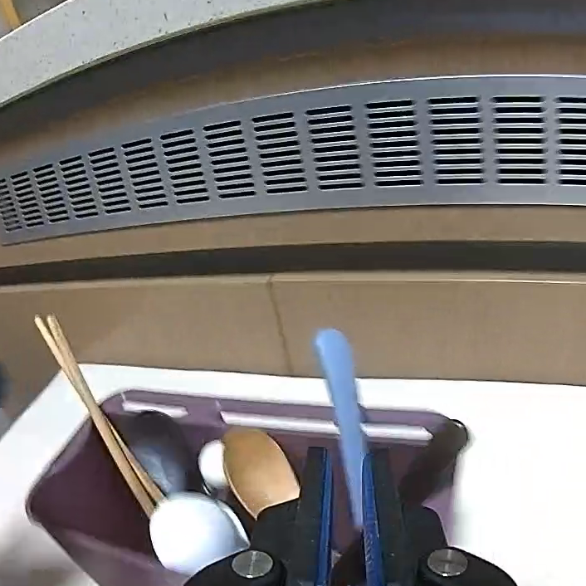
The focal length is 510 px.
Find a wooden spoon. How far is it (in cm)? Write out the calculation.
Position in the image: (256, 466)
Edge pixels: (228, 481), (284, 453)
Size in pixels = √((284 - 228)² + (481 - 453)²) = 63 px
Physical size ≈ 2.8 cm
Distance from the camera = focal length × physical size / size in pixels = 510 × 2.8 / 63 = 22.7 cm
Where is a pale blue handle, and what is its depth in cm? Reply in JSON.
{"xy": [330, 343], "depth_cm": 20.1}
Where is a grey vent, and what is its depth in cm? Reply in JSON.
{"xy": [570, 141], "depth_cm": 26.2}
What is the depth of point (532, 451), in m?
0.304
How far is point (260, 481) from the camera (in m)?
0.213
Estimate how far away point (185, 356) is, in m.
0.447
